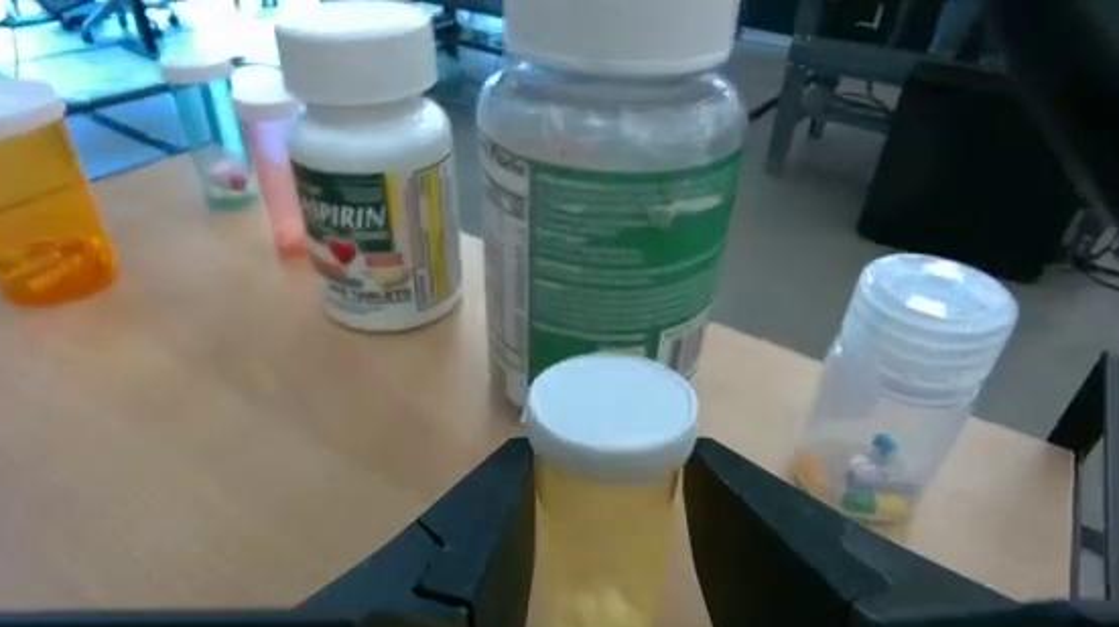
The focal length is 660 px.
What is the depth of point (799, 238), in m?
2.33
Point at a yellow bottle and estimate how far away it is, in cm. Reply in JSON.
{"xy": [608, 548], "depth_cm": 10.9}
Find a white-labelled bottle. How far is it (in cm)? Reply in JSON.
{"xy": [382, 173], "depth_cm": 18.9}
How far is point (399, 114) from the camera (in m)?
0.19
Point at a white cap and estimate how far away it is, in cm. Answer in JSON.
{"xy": [614, 406], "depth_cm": 10.2}
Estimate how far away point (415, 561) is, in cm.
6.6
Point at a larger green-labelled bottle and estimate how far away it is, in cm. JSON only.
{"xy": [608, 203], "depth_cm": 13.8}
